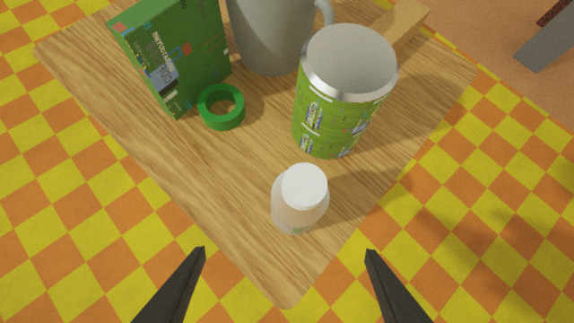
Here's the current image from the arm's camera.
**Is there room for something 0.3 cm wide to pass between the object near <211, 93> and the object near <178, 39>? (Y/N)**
Y

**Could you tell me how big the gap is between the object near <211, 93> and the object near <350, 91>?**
5.2 cm

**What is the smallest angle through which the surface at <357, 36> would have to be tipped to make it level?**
0 degrees

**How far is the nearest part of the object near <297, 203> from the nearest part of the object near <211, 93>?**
8.8 cm

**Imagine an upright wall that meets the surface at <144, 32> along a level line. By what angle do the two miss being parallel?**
0 degrees

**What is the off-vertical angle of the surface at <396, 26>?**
90 degrees

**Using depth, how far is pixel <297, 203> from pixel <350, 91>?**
8.3 cm

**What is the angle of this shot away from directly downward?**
23 degrees

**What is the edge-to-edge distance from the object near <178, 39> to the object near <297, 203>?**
13.7 cm

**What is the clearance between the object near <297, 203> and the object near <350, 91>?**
3.8 cm

